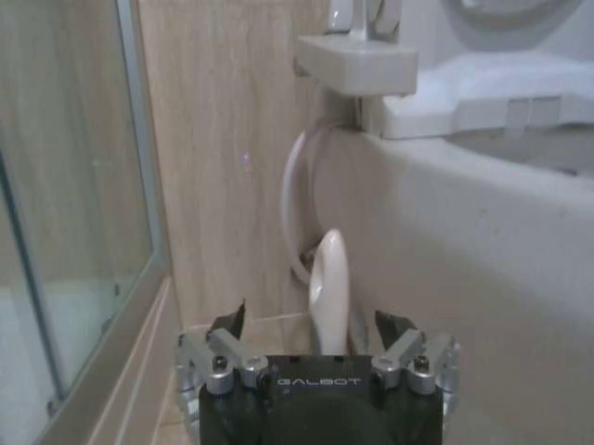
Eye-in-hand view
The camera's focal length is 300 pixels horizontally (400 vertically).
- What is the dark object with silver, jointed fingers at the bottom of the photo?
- It is a robotic gripper with the word GALBOT printed on it.
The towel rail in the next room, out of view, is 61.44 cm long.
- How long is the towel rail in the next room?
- 61.44 cm
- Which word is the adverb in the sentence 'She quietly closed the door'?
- Quietly
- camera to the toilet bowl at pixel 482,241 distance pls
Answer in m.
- Approx. 0.226 metres.
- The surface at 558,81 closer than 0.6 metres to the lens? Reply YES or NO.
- YES.
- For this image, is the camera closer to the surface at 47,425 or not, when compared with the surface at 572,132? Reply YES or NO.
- YES.
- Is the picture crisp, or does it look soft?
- The picture looks soft and slightly blurry, with little fine detail.
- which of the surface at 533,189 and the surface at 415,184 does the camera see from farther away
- The surface at 415,184.
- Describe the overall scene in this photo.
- A robot gripper is reaching into a narrow space in a bathroom, beside a white toilet. A white handle with a hole in it stands upright just beyond the gripper. There is a beige wall behind and a framed glass panel on the left.
